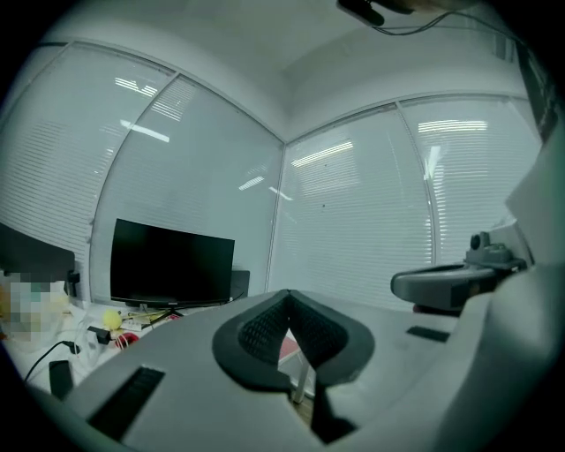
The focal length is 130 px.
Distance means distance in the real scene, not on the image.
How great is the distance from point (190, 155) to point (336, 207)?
1052mm

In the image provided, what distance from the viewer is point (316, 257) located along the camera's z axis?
2.986 feet

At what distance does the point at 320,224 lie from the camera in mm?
945

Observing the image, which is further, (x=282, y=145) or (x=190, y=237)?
(x=282, y=145)

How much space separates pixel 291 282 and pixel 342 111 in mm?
1606

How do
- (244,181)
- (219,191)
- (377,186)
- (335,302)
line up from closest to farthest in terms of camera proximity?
(335,302), (377,186), (219,191), (244,181)

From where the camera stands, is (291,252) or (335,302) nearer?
(335,302)

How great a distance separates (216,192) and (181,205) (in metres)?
0.252

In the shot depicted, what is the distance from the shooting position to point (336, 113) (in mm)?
1018

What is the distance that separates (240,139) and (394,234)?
130.9 cm

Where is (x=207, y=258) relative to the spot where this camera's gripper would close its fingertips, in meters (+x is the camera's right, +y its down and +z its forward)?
(-0.412, 0.122, 0.531)

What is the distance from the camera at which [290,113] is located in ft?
4.903

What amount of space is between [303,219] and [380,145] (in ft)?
2.628

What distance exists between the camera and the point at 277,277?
1.104 meters

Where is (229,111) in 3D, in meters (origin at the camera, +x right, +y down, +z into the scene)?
(-0.475, -0.982, 0.894)

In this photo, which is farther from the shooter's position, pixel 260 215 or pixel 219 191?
pixel 260 215

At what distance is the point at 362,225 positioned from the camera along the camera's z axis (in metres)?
0.749

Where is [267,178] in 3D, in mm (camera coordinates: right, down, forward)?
(-160, -437, 1203)

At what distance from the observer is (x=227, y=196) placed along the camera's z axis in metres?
0.917

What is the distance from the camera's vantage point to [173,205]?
2.143 feet

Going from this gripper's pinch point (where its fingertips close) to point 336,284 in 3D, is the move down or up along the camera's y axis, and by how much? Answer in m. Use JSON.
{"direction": "down", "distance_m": 0.324}

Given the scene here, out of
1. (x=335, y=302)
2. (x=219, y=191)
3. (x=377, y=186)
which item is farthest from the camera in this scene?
(x=219, y=191)

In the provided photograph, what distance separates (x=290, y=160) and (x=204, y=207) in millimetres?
958

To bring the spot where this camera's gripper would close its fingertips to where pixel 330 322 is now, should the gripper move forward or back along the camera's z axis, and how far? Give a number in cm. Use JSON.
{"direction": "back", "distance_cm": 4.9}

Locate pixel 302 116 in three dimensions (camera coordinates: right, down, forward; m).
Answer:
(0.217, -1.311, 1.327)

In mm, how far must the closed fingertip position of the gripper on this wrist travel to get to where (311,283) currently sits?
879

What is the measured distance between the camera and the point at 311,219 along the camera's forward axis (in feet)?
3.288
